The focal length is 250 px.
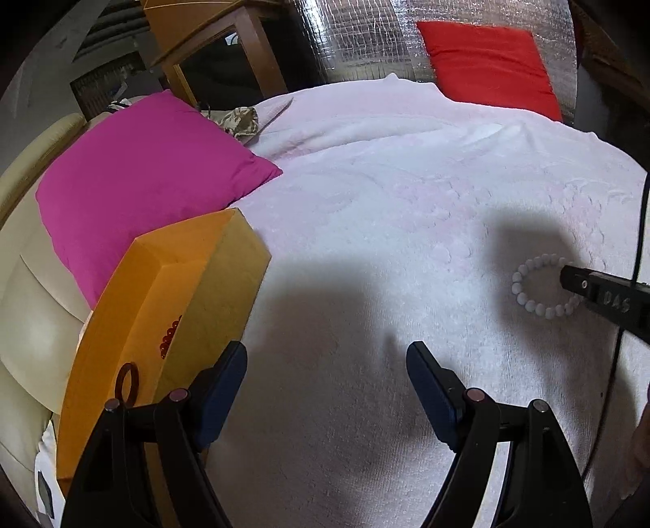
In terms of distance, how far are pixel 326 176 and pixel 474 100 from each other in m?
0.506

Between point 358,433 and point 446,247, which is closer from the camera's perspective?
point 358,433

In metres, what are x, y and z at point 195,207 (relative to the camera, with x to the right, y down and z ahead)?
(-0.181, -0.101, 0.306)

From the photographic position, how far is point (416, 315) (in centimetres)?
15.7

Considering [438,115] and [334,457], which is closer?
[334,457]

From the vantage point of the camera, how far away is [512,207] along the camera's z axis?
0.184m

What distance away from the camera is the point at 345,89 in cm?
40.0

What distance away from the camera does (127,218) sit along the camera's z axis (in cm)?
24.9

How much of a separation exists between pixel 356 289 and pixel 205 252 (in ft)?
0.549

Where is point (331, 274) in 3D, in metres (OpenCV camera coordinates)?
(0.006, -0.004, 0.198)

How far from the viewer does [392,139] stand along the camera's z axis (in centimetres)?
34.2

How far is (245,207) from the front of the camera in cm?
31.9

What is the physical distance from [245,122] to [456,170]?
14.72 inches

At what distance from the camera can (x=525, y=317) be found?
0.130 metres

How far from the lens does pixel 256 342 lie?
178 millimetres

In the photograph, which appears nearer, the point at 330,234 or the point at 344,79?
the point at 330,234

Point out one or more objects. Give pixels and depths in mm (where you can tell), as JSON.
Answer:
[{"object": "brown ring", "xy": [128, 384]}, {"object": "orange box", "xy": [219, 293], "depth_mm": 163}, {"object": "red cushion", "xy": [487, 61]}, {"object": "magenta pillow", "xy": [142, 171], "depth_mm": 263}, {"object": "silver foil panel", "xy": [358, 41]}, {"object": "red bead bracelet", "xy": [168, 337]}]

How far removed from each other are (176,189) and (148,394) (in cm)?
26.2
